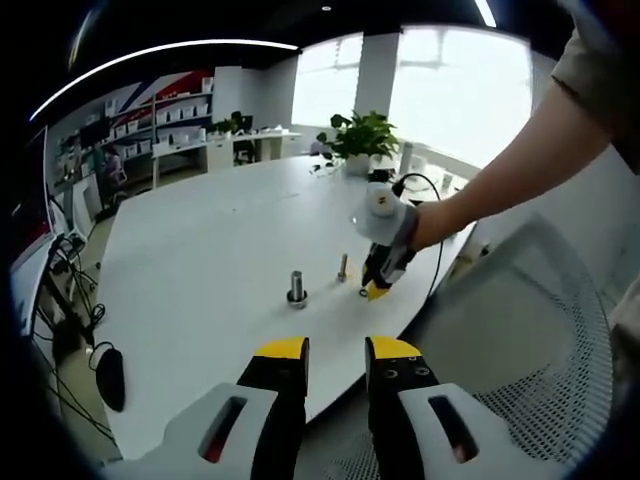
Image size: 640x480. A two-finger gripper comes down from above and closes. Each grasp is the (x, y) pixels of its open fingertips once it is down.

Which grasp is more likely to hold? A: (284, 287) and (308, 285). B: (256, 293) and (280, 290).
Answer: A

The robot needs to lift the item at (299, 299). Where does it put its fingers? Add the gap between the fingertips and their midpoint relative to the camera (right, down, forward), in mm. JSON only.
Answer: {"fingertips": [[277, 289], [315, 288]], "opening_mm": 61, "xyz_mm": [-63, 73, 333]}

